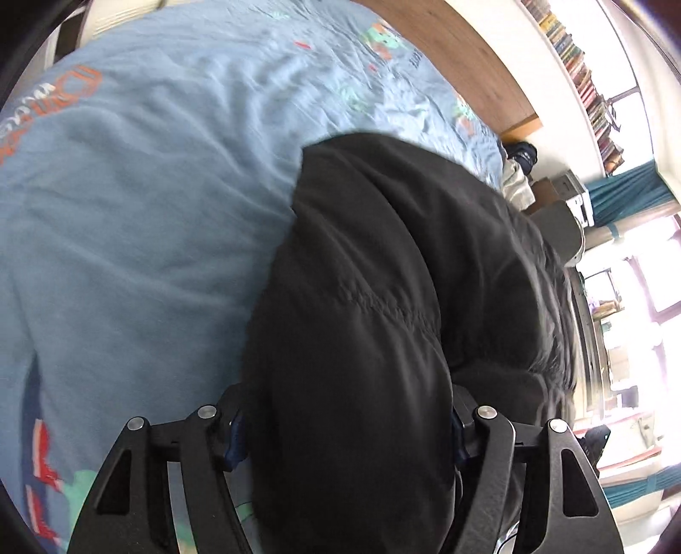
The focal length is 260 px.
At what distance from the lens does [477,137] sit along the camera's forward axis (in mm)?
1045

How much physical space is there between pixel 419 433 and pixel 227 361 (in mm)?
123

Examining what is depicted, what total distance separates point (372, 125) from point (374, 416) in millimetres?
445

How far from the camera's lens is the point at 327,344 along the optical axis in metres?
0.094

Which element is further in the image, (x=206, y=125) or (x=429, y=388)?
(x=206, y=125)

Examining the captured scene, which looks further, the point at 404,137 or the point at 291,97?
the point at 404,137

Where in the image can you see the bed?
(128, 192)

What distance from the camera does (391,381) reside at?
0.280 ft

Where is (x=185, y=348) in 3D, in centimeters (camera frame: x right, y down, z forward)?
(-9.8, 3.5, 13.6)

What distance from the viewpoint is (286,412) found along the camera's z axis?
85 mm

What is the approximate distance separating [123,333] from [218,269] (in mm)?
79

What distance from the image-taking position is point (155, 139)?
151 millimetres

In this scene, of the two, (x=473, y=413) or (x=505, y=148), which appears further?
(x=505, y=148)

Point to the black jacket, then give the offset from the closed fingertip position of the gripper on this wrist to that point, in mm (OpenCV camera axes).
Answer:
(383,277), offset (17, -40, -16)

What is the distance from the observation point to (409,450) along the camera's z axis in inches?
2.85

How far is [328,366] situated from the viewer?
8.9 cm

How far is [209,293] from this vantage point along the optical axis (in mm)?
155

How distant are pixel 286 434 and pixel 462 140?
1144mm

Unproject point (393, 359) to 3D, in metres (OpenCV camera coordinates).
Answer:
(0.017, 0.024, 0.091)
